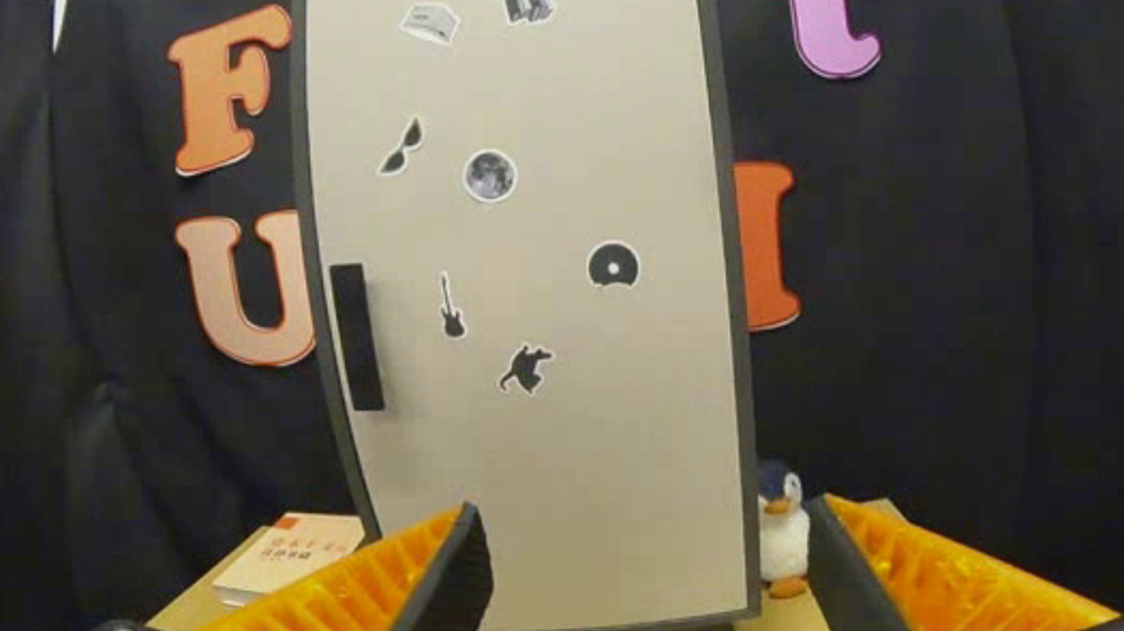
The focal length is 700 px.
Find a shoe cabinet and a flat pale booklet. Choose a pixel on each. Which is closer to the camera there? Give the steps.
Shoe cabinet: at (525, 259), depth ≈ 48.6 cm
Flat pale booklet: at (290, 555), depth ≈ 73.1 cm
Depths: 48.6 < 73.1
Closer to the camera: shoe cabinet
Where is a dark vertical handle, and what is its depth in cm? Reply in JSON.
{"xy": [356, 336], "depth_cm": 46.9}
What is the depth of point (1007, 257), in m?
1.136
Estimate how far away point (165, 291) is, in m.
1.070
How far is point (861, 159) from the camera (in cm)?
112.9
